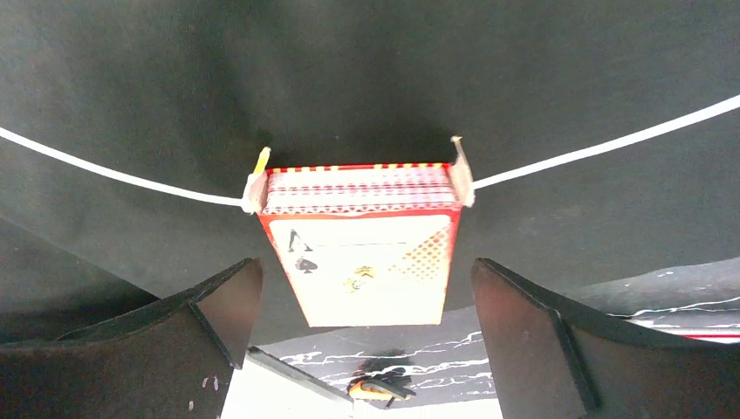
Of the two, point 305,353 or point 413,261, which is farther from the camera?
point 305,353

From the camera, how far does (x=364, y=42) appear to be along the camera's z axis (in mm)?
98

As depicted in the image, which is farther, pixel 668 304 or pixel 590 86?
pixel 668 304

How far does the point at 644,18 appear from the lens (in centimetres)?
9.2

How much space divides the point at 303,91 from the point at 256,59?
0.59 inches

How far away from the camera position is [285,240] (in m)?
0.131

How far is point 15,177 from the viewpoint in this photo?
5.48 inches

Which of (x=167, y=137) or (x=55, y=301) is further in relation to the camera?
(x=55, y=301)

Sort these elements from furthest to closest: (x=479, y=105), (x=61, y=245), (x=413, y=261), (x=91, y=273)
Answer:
(x=91, y=273) > (x=61, y=245) > (x=413, y=261) > (x=479, y=105)

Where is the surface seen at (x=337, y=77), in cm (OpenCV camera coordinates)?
(-0.9, -3.8, 10.6)

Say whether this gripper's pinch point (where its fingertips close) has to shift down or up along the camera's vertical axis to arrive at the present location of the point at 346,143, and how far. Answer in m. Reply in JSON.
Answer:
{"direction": "up", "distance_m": 0.042}

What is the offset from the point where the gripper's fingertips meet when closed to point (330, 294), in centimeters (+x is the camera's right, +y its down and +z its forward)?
(-1.5, 1.5, 0.9)

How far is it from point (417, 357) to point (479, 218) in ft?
0.550

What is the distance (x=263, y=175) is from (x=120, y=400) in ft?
0.247

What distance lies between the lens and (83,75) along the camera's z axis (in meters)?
0.106

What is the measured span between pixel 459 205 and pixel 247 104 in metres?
0.072

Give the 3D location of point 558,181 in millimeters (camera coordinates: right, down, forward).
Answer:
(68, -12, 136)

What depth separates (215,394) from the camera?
0.341 feet

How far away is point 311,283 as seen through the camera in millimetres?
152

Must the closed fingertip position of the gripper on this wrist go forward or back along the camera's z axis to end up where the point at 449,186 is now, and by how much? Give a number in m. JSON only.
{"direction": "back", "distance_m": 0.026}

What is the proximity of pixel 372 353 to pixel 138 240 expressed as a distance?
0.579ft

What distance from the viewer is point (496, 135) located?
0.396 feet

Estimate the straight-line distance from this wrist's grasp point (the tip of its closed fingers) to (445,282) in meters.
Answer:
0.033

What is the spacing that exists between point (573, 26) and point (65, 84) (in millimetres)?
141

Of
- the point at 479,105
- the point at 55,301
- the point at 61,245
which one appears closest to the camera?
the point at 479,105

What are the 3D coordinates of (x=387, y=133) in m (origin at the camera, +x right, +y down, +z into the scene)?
(0.005, -0.026, 0.121)

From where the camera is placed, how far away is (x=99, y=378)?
0.060 metres
